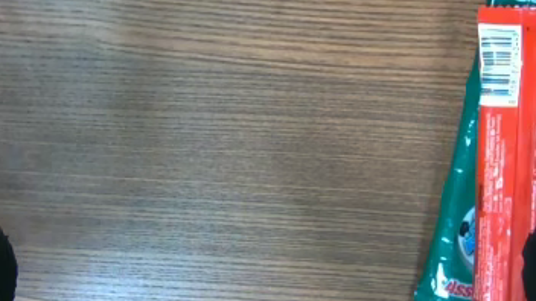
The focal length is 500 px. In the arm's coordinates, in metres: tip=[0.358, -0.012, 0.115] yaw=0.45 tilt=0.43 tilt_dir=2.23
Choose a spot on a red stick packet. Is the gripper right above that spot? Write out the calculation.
Red stick packet: pixel (523, 32)
Where the gripper would land: (296, 145)
Gap right in the image: about 0.088 m
Gap up in the image: about 0.050 m
Image right, in the arm's axes = (cos(yaw), sin(yaw)) = (cos(0.45), sin(0.45)) = (0.900, 0.435)
Image up, in the arm's axes = (-sin(yaw), cos(yaw)) = (-0.435, 0.900)
Move = gap right * image right + gap up * image up = 0.088 * (0.900, 0.435) + 0.050 * (-0.435, 0.900) = (0.057, 0.083) m
Goal = tip + move = (0.358, -0.012) + (0.057, 0.083) = (0.415, 0.071) m
Distance to move = sqrt(0.057^2 + 0.083^2) = 0.101 m
Lined up (within 0.02 m)? 0.101 >= 0.02, so no
